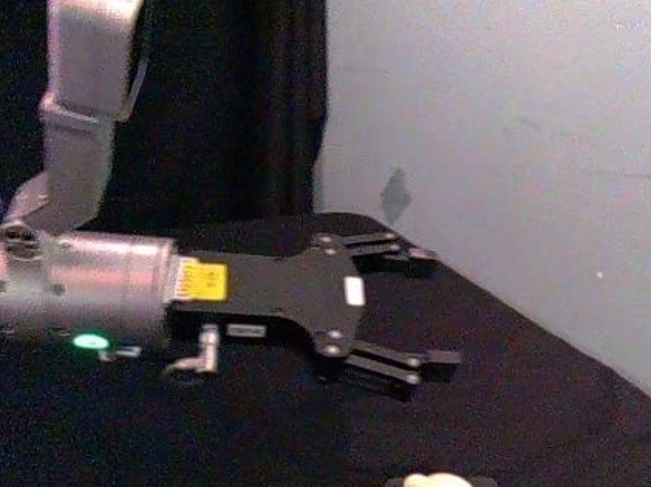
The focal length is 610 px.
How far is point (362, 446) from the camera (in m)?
0.420
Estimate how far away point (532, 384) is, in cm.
50.5
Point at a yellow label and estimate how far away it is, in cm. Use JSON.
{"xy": [204, 280], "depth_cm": 31.0}
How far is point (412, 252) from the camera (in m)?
0.370
